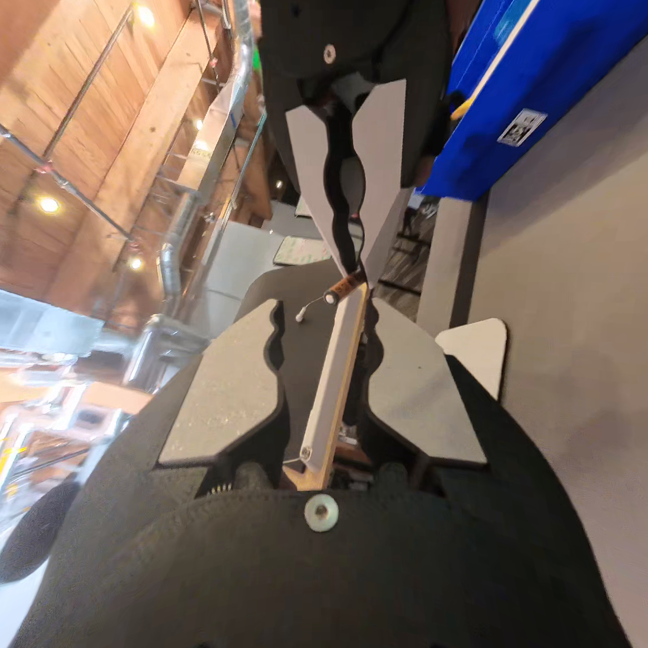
From where this photo was taken, how far away is the blue plastic bin seen at (547, 81), in cm? Leave out the unit.
27.5

Depth of pixel (214, 192) from the viewer, in cm? Leave out the unit.
412.7

In this photo, does pixel (510, 79) lie less than 15 centimeters from the point the shot was taken from? Write 1 for yes and 0 for no.
0

